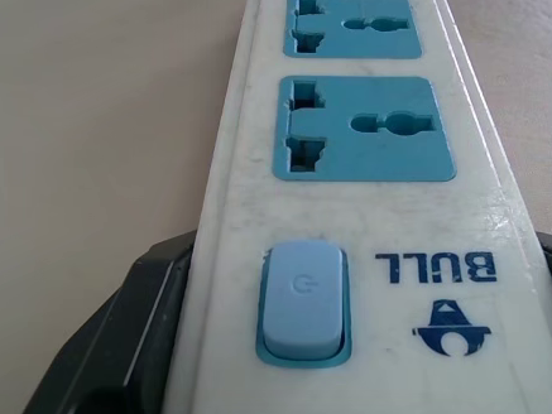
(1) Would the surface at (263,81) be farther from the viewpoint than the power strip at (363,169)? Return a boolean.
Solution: true
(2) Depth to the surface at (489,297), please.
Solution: 7.0cm, roughly.
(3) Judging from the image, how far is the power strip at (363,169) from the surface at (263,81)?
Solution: I get 3.6cm.
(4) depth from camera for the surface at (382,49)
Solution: Looks like 11.8cm.
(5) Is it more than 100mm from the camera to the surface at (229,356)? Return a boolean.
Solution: false
